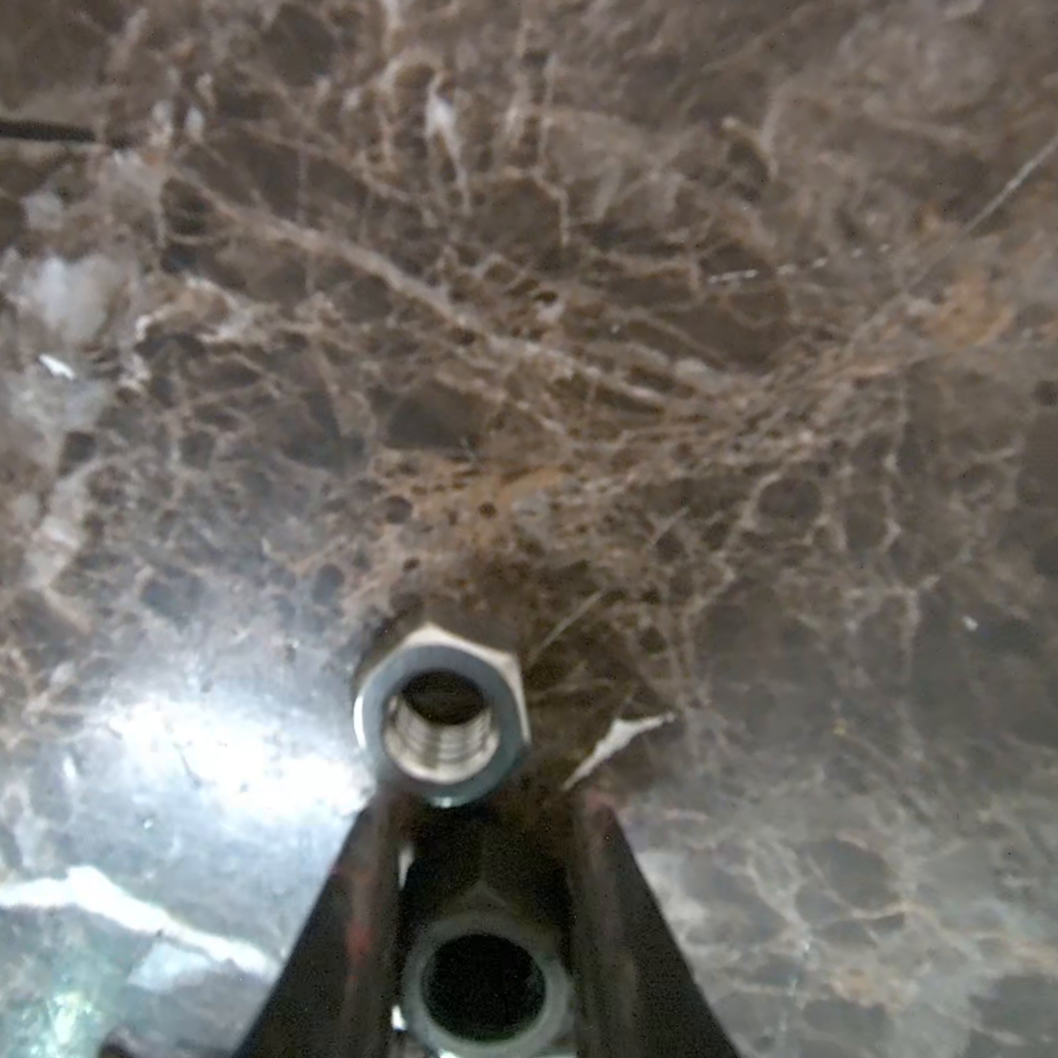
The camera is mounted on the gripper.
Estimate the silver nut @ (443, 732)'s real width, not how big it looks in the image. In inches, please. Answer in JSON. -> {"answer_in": 0.9}
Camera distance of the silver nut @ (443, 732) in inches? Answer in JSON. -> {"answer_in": 3.6}
